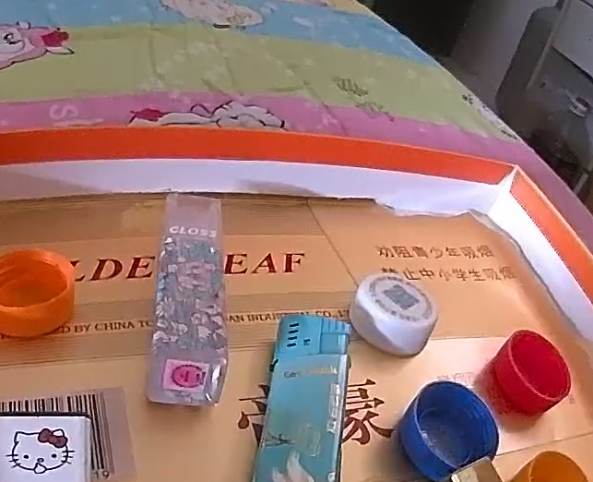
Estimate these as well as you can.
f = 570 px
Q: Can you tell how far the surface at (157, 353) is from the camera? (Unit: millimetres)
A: The depth is 139 millimetres.
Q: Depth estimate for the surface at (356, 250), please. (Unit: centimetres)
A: The surface at (356, 250) sits about 23.6 centimetres away.
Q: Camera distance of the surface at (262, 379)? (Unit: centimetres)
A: I'd say 16.5 centimetres.
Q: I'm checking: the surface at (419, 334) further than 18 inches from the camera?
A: No
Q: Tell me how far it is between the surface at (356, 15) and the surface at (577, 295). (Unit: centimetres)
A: About 43.9 centimetres, straight-line.
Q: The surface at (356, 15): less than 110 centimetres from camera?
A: Yes
